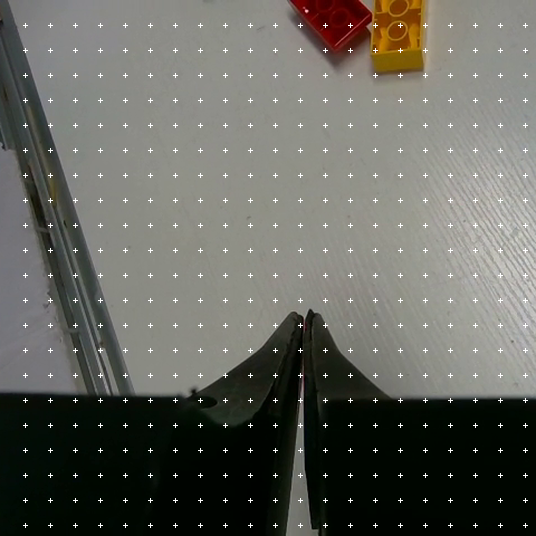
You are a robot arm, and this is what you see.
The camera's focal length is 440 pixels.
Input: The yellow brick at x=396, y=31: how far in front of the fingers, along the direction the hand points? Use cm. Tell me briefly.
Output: 21.1 cm ahead.
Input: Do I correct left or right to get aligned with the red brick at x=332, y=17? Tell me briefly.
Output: From what I can see, right.
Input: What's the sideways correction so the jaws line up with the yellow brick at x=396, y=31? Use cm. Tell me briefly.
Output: About 5.2 cm right.
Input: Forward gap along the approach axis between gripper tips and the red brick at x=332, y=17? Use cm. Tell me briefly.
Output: Estimated 22.7 cm.
